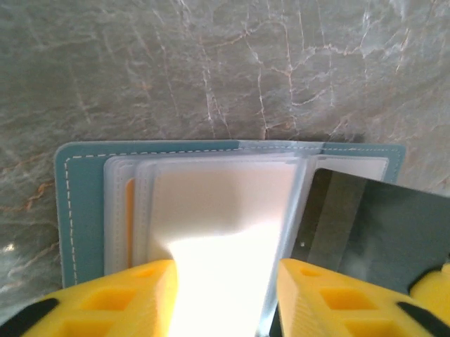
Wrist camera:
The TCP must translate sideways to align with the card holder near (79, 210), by 4.2 centimeters to the left.
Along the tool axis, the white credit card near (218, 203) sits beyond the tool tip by 1.0 centimeters.
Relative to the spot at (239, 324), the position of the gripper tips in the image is higher.
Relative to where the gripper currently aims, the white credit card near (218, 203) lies 0.2 centimeters to the left and 2.1 centimeters up.
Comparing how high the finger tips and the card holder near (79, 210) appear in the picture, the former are lower.
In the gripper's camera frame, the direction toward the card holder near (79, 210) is up.
